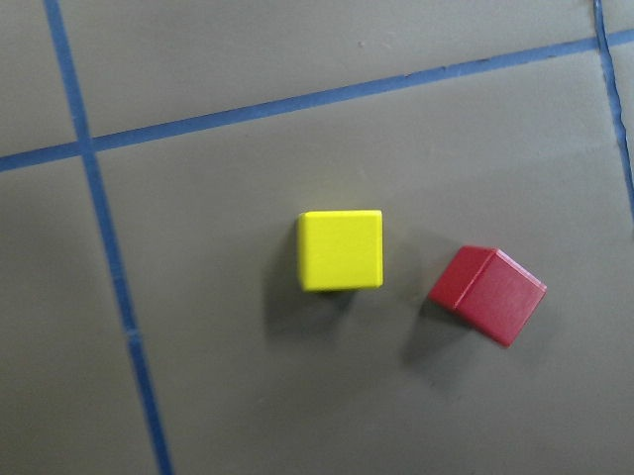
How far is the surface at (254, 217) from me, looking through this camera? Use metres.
0.334 m

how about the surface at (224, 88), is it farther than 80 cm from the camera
no

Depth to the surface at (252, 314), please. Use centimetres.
33.5 cm

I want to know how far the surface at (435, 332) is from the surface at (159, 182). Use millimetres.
231 mm

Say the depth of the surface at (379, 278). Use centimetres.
29.6 cm

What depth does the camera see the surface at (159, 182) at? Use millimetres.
325 mm

